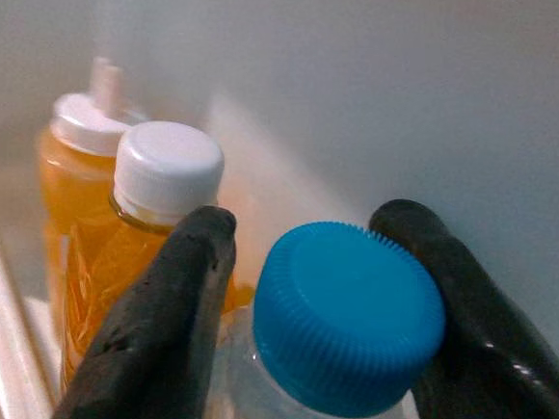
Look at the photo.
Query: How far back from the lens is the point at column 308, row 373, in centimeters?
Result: Approximately 6.2 centimeters
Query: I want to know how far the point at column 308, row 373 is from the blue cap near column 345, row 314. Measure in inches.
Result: Approximately 0.4 inches
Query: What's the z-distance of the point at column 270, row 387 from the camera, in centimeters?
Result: Approximately 7.4 centimeters
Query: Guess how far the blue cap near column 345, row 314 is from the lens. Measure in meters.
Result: Approximately 0.062 meters
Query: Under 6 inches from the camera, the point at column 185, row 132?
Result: Yes
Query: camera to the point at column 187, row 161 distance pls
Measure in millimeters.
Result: Approximately 107 millimeters
